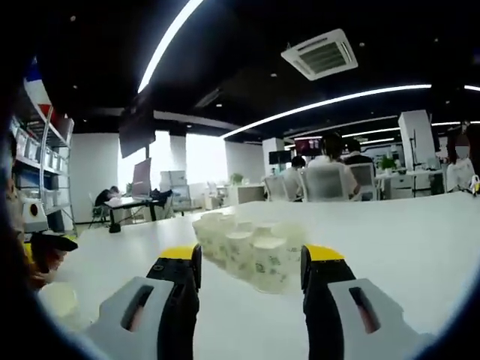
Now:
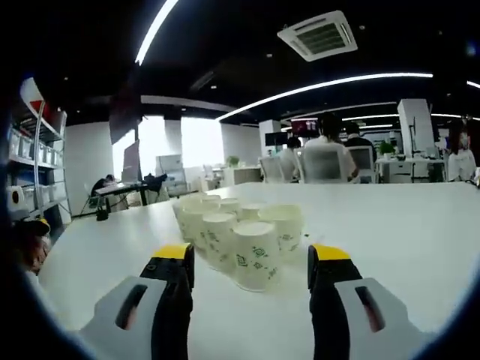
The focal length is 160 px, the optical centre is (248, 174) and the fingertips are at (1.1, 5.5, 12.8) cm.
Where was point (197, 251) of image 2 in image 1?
[216, 262]
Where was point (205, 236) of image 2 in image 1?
[227, 250]
